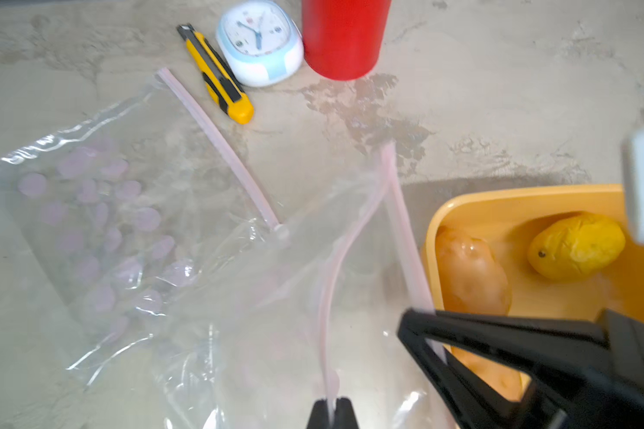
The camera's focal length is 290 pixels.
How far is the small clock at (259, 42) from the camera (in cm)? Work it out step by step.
Actual size ~ 9.5 cm
Edge pixels: (225, 57), (296, 27)
Apparent size = sqrt((296 - 225)**2 + (57 - 27)**2) = 77 px
Depth = focal length * actual size / apparent size = 290 * 9.5 / 77 = 35.8 cm
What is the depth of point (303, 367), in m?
0.284
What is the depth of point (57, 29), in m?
0.381
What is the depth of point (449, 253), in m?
0.270
